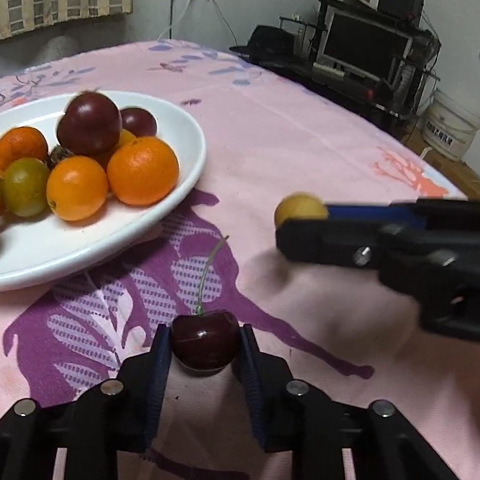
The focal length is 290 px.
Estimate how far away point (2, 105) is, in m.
0.30
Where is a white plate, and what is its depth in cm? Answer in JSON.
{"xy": [49, 248], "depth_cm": 15.2}
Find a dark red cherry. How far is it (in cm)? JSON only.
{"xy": [206, 342], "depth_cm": 10.7}
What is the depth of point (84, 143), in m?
0.15
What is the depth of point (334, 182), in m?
0.23
